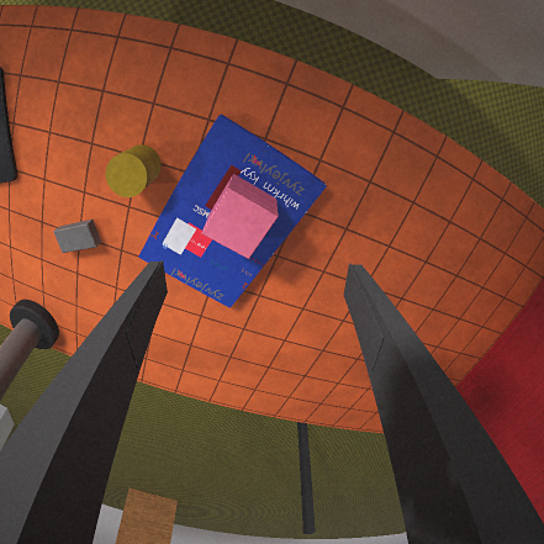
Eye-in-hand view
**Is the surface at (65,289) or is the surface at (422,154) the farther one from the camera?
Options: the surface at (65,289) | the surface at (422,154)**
the surface at (65,289)

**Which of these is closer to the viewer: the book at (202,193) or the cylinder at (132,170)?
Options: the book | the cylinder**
the cylinder

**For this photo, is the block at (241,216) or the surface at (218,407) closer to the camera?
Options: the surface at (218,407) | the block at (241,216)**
the block at (241,216)

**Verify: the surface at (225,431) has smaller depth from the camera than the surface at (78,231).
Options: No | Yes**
No

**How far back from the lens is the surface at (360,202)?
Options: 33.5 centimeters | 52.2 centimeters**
33.5 centimeters

